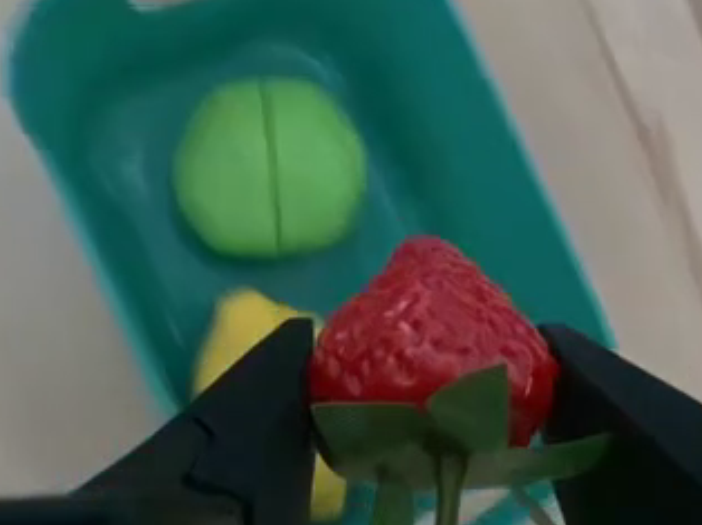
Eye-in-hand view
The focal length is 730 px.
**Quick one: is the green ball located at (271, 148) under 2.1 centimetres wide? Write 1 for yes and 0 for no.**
0

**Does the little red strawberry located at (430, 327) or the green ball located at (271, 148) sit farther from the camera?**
green ball

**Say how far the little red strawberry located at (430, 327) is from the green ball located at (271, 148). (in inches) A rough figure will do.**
4

